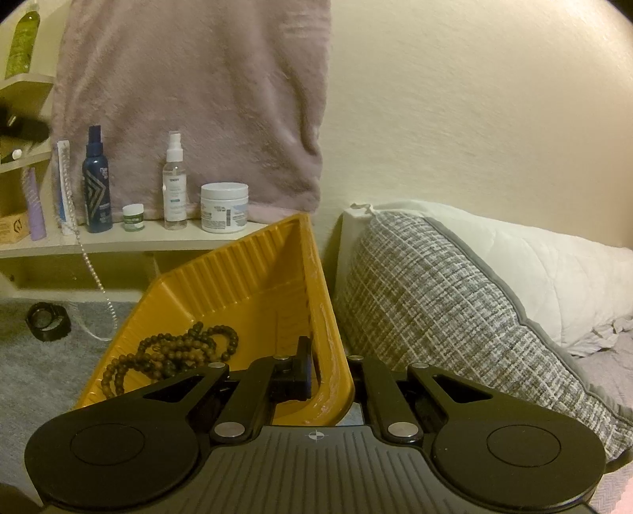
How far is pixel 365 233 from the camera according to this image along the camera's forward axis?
0.365m

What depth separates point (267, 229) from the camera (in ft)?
1.054

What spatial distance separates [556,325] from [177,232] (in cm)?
69.1

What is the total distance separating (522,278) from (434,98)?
0.351 metres

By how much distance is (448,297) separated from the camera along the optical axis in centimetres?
24.6

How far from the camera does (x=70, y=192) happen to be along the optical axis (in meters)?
0.310

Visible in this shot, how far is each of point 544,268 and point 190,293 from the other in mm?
572

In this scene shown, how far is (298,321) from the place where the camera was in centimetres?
24.5

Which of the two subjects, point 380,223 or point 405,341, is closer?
point 405,341

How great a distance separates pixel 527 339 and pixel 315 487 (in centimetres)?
23.2

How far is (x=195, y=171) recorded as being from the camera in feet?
1.216

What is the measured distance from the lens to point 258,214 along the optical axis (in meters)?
0.407

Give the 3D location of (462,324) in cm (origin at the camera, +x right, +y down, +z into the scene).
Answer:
(12.3, 4.3, 22.6)

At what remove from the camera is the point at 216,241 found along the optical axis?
0.344 meters

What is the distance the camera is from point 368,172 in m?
0.480

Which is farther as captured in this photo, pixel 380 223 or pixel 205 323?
pixel 380 223

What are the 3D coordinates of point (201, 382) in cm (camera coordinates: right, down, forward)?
(-3.3, 3.2, 7.6)

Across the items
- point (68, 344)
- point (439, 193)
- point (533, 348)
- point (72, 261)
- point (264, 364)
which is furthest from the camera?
point (439, 193)

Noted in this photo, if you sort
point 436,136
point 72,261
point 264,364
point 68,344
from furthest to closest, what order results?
point 436,136 > point 72,261 > point 68,344 > point 264,364

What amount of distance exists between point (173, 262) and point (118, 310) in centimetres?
10.6

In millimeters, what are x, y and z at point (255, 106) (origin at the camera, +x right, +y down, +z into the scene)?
(-83, -225, 346)

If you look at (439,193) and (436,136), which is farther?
(439,193)

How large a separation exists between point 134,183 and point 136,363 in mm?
287
